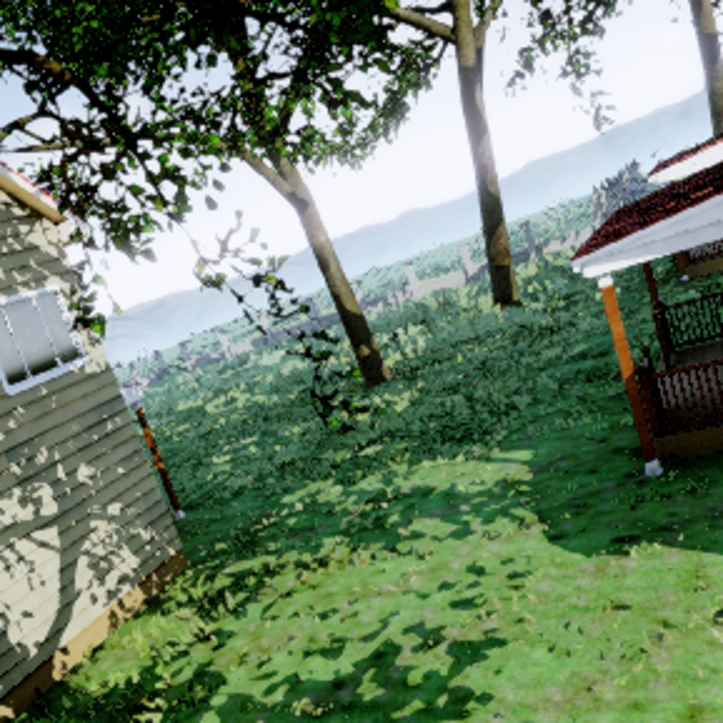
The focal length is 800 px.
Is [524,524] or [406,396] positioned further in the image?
[406,396]

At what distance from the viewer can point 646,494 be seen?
37.4 feet

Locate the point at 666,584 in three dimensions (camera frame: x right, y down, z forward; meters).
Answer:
(3.09, 2.39, 8.90)

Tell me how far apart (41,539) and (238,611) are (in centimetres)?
315

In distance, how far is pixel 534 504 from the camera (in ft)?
40.0

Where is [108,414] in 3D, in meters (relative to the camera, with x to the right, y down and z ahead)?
(-4.33, 0.91, 13.15)

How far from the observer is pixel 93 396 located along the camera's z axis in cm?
1294

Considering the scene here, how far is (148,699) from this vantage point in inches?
367

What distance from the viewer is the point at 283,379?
3338cm

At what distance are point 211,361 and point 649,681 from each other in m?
48.2

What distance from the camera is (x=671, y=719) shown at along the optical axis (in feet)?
22.0

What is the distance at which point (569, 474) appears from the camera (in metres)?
13.0

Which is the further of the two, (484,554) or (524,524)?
(524,524)

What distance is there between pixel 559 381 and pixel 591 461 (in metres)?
5.87

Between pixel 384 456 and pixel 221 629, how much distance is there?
22.1ft

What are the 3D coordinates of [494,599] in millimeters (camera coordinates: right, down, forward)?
(1473, 2787, 9414)

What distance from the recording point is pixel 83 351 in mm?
12995

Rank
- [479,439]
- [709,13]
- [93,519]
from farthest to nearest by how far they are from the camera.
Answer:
[709,13], [479,439], [93,519]

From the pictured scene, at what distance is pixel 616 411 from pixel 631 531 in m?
5.35

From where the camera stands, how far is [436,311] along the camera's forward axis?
36452 mm

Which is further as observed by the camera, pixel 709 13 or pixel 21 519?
pixel 709 13

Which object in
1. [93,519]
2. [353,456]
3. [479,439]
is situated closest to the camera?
[93,519]

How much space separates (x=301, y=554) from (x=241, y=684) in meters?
3.93
